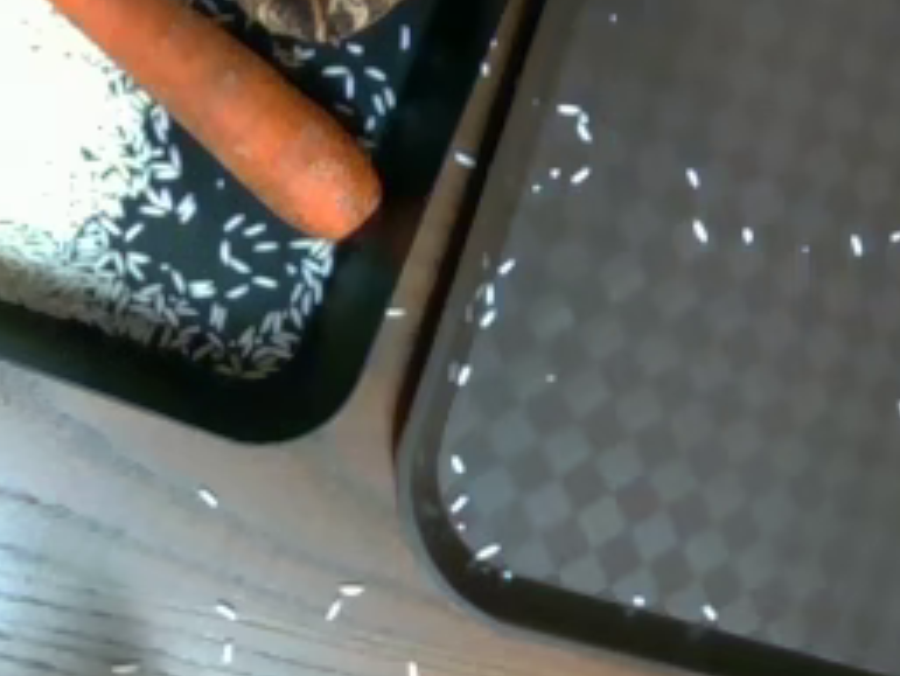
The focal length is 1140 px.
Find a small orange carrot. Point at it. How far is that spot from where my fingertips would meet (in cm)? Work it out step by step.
Where the fingertips would meet: pixel (389, 615), depth ≈ 9.5 cm
Small orange carrot: pixel (264, 127), depth ≈ 28.8 cm
Forward = object depth − fingertip depth = 28.8 − 9.5 = 19.3 cm
Right of the fingertips ≈ -3.3 cm
Down from the fingertips ≈ -5.5 cm
Distance = √(forward² + right² + down²) = √(19.3² + (-3.3)² + (-5.5)²) = 20.3 cm
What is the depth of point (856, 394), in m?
0.35
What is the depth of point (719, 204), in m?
0.34
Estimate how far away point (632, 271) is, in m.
0.34
